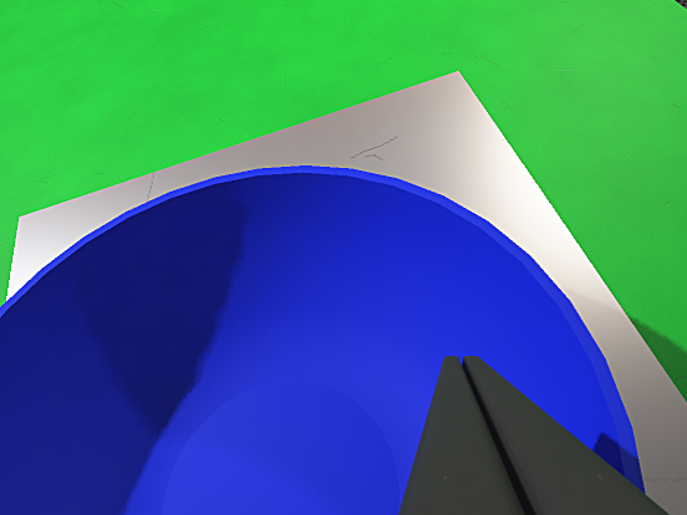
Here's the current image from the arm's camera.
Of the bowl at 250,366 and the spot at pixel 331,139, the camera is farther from the spot at pixel 331,139.
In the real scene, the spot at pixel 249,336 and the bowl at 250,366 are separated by 0.4 in, point to point.
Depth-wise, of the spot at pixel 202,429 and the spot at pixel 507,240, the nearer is the spot at pixel 507,240.
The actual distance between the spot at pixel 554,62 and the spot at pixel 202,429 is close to 8.3 in.
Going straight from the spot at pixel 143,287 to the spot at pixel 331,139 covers 4.3 in.
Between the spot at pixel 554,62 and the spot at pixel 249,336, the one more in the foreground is the spot at pixel 249,336.
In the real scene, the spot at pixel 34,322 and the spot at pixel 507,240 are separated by 5.4 in, point to point.
